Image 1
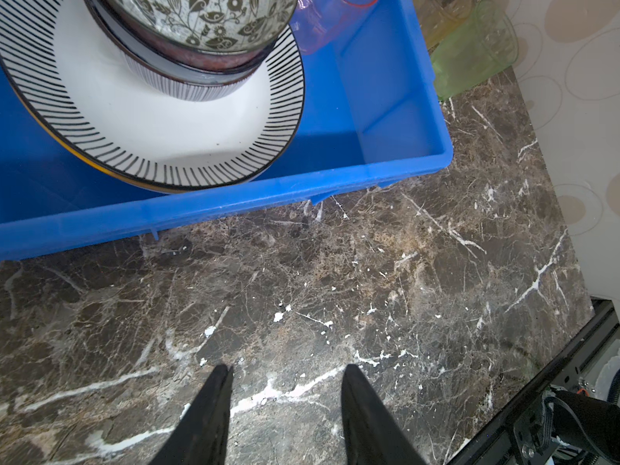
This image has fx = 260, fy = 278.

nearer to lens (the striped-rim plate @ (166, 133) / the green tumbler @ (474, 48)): The striped-rim plate
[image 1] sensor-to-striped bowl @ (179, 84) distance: 0.15 meters
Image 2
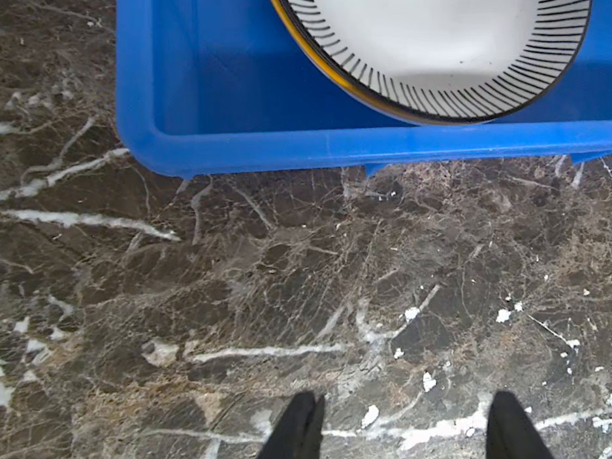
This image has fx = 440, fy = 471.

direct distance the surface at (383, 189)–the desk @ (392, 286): 0.06 meters
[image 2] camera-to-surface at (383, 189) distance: 0.28 meters
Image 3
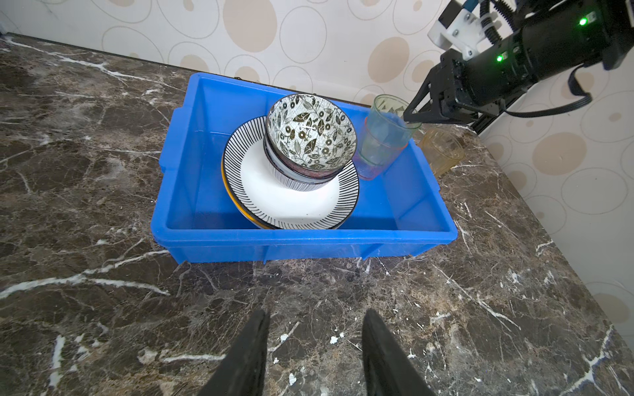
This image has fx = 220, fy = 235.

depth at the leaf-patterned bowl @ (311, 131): 0.33 meters
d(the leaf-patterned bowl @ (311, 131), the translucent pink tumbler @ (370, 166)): 0.14 meters
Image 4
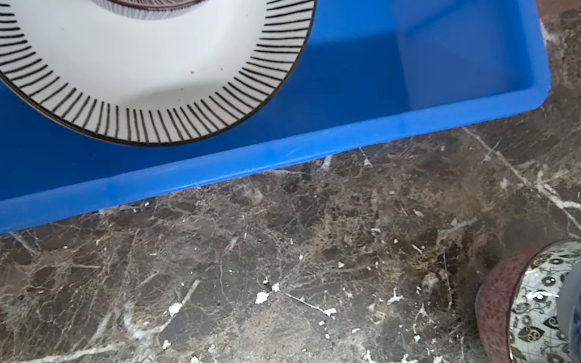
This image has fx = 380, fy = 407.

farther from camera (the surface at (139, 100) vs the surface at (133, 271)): The surface at (133, 271)
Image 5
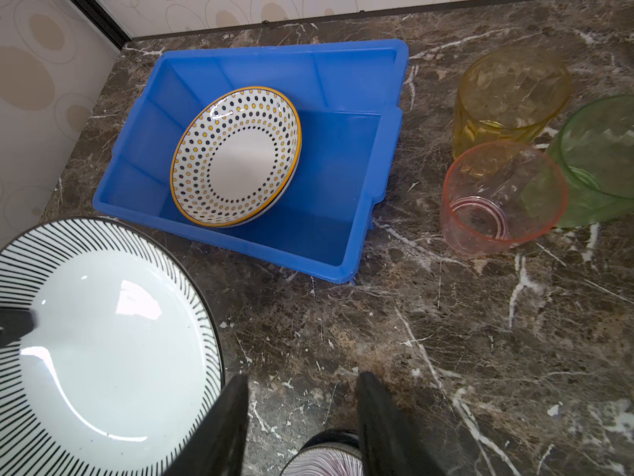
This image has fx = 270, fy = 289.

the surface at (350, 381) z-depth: 0.30 meters
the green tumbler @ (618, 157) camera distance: 0.21 meters
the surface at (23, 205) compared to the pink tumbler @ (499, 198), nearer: The pink tumbler @ (499, 198)
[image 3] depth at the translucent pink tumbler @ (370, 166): 0.40 meters
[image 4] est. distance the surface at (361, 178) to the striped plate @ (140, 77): 0.19 meters
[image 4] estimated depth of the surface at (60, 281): 0.22 meters
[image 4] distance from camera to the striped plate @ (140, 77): 0.22 meters
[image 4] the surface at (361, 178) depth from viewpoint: 0.32 meters
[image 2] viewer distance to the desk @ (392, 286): 0.27 meters
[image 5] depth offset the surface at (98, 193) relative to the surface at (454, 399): 0.07 meters
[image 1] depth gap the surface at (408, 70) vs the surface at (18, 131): 0.09 meters
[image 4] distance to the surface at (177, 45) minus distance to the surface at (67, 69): 0.04 meters
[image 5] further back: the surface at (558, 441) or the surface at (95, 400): The surface at (558, 441)
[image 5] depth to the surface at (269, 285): 0.35 meters
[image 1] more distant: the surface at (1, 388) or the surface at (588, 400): The surface at (588, 400)
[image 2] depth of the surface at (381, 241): 0.27 meters
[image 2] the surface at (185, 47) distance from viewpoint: 0.23 meters
